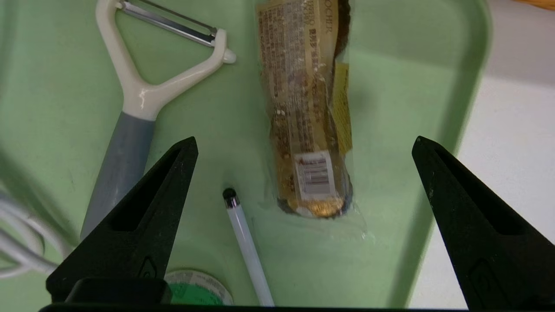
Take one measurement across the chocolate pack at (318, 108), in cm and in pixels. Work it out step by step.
Real span ≈ 4.0 cm
Edges: (267, 109), (348, 108)
Span in the image = √((348 − 267)² + (109 − 108)²) = 81 px
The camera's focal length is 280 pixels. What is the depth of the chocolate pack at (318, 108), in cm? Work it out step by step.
Depth = focal length × real span / span in the image = 280 × 4.0 / 81 = 13.8 cm
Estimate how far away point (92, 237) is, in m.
0.068
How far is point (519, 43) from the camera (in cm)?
16.3
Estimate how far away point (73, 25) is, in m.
0.149
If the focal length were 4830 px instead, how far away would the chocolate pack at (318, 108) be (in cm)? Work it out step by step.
Depth = focal length × real span / span in the image = 4830 × 4.0 / 81 = 238.5 cm
